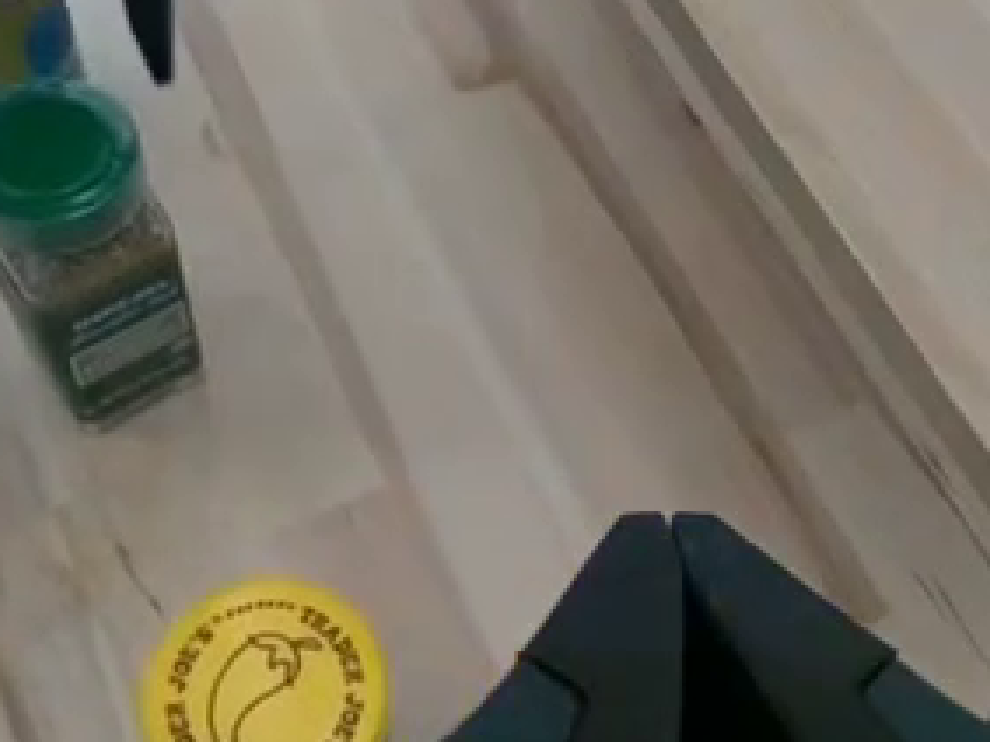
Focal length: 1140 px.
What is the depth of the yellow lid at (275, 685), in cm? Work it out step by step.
True size ≈ 4.7 cm
Opposite edges: (142, 682), (386, 688)
Size in the image = sqrt((386 - 142)^2 + (688 - 682)^2) = 244 px
Depth = focal length * true size / size in the image = 1140 * 4.7 / 244 = 22.0 cm
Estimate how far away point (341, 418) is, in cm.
37.2
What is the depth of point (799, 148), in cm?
26.1
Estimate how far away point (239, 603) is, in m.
0.229
